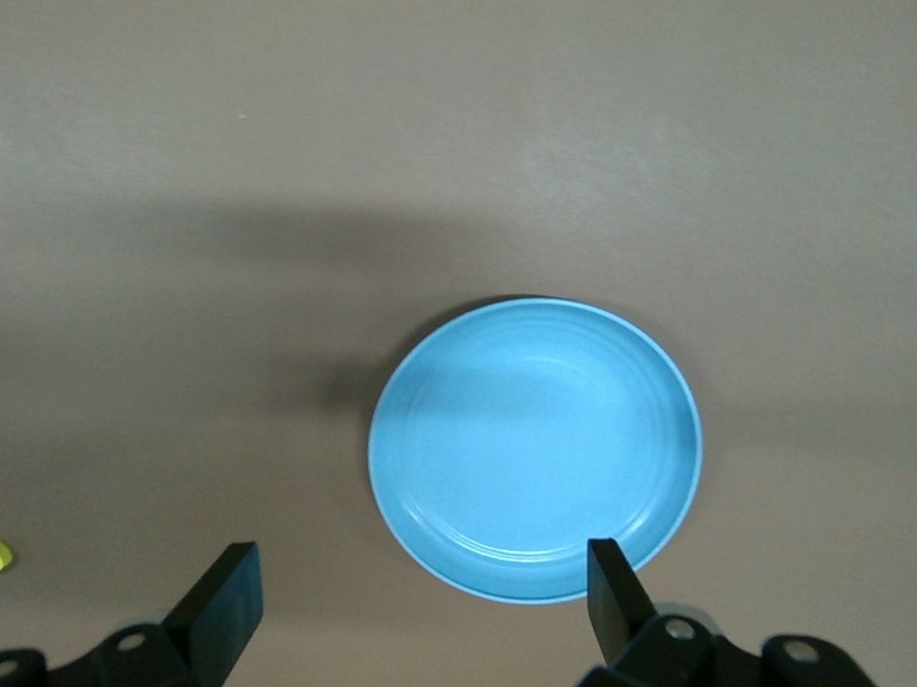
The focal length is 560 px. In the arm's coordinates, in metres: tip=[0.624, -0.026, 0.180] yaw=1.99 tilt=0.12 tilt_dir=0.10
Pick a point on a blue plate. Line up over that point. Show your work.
Blue plate: at (536, 430)
Going straight down, the gripper lands at: (451, 377)
Error right in the picture ≈ 0.052 m
Error up in the picture ≈ -0.035 m
Picture right, in the arm's axes = (cos(yaw), sin(yaw)) = (cos(1.99), sin(1.99)) = (-0.407, 0.913)
Picture up, in the arm's axes = (-sin(yaw), cos(yaw)) = (-0.913, -0.407)
Move = error right × picture right + error up × picture up = 0.052 × (-0.407, 0.913) + (-0.035) × (-0.913, -0.407) = (0.011, 0.062) m
Goal = tip + move = (0.624, -0.026) + (0.011, 0.062) = (0.635, 0.036) m
Distance to move = √(0.011² + 0.062²) = 0.063 m
Lined up before moving (within 0.02 m)? 0.063 ≥ 0.02, so no
